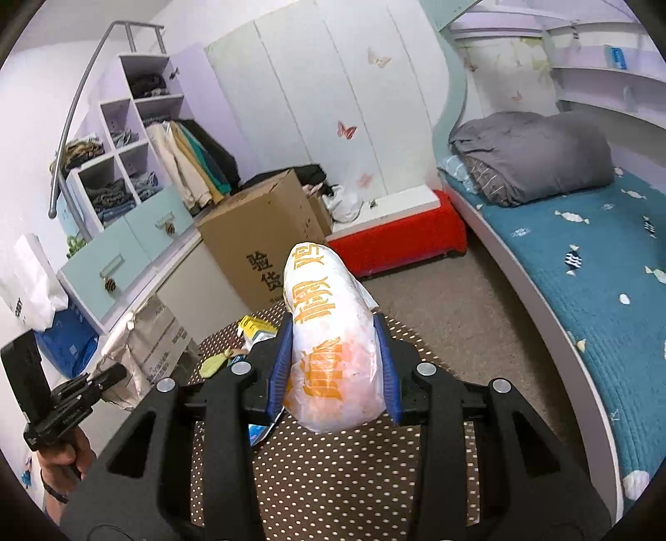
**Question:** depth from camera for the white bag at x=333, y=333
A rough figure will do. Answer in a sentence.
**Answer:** I'd estimate 9 centimetres.

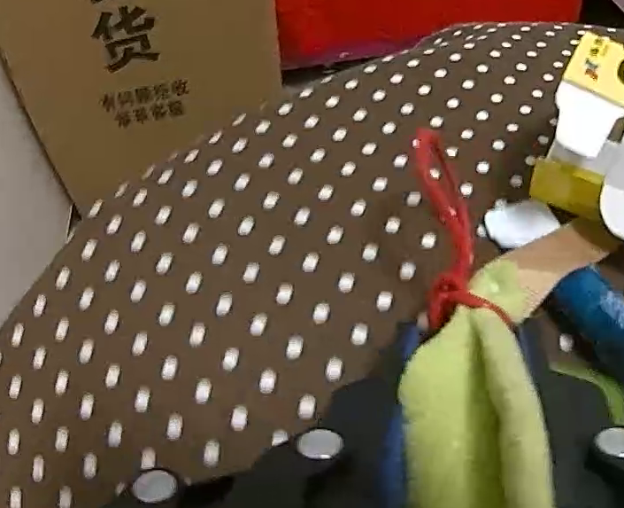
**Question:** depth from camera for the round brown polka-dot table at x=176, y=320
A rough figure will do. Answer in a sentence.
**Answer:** I'd estimate 15 centimetres.

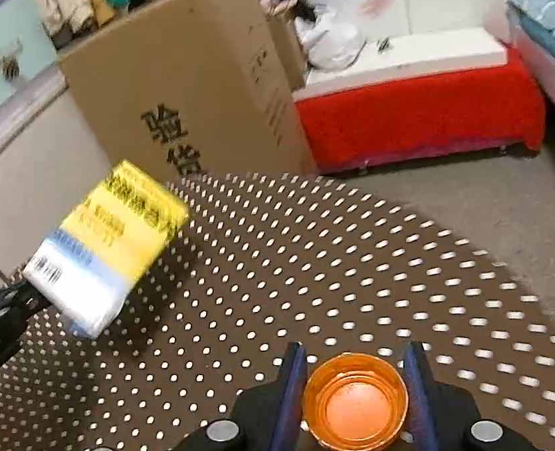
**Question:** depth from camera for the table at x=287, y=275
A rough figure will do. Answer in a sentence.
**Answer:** I'd estimate 22 centimetres.

